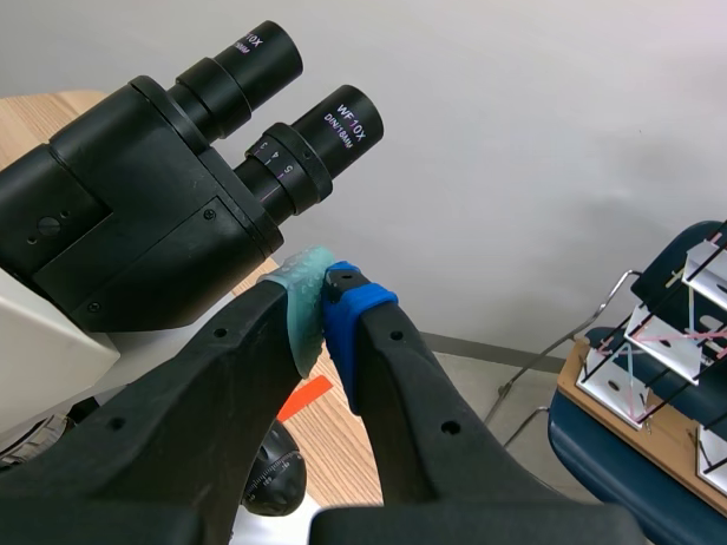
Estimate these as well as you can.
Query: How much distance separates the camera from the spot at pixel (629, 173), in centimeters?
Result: Somewhere near 110.0 centimeters.
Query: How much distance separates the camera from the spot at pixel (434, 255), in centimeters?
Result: Somewhere near 129.7 centimeters.
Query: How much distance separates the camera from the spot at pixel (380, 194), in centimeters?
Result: Somewhere near 117.0 centimeters.
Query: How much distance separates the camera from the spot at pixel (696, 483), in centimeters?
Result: Somewhere near 93.1 centimeters.
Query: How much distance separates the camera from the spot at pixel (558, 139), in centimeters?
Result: Somewhere near 105.2 centimeters.
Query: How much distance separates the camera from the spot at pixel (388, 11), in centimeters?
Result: Somewhere near 89.2 centimeters.
